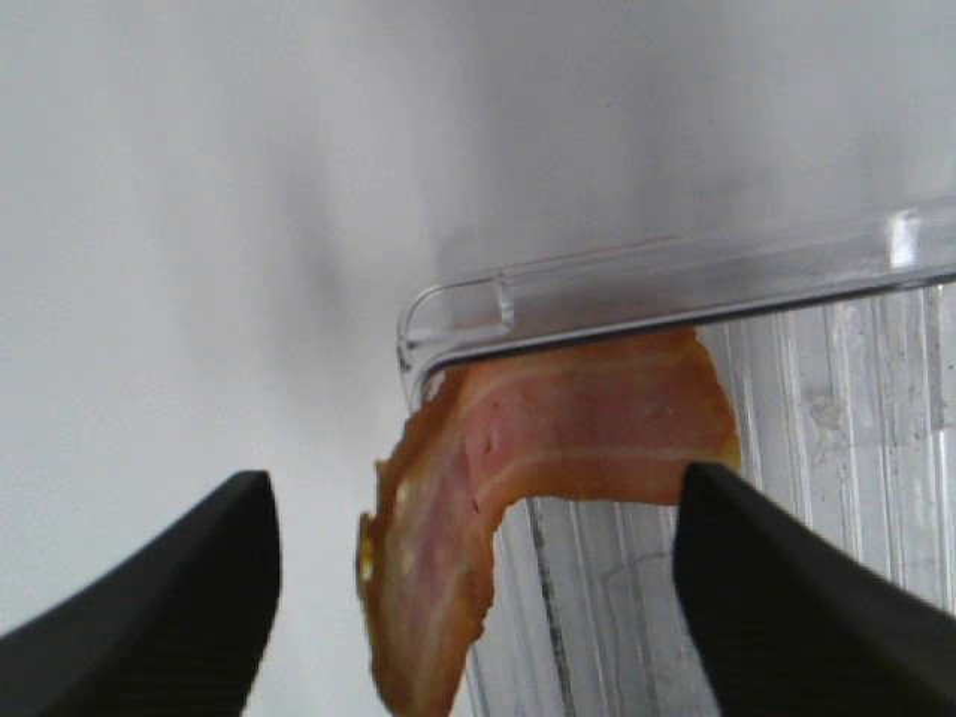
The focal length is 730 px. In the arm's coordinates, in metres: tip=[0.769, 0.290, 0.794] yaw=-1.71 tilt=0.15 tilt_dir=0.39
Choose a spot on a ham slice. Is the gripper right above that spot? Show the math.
Ham slice: at (602, 418)
Spot straight below the gripper: (485, 423)
Offset right in the picture ≈ 0.028 m
Offset up in the picture ≈ -0.004 m
Picture right, in the arm's axes = (cos(yaw), sin(yaw)) = (cos(-1.71), sin(-1.71)) = (-0.139, -0.990)
Picture up, in the arm's axes = (-sin(yaw), cos(yaw)) = (0.990, -0.139)
Move = offset right × picture right + offset up × picture up = 0.028 × (-0.139, -0.990) + (-0.004) × (0.990, -0.139) = (-0.008, -0.027) m
Goal = tip + move = (0.769, 0.290) + (-0.008, -0.027) = (0.761, 0.263) m
Distance to move = √((-0.008)² + (-0.027)²) = 0.028 m
Lined up (within 0.02 m)? 0.028 ≥ 0.02, so no
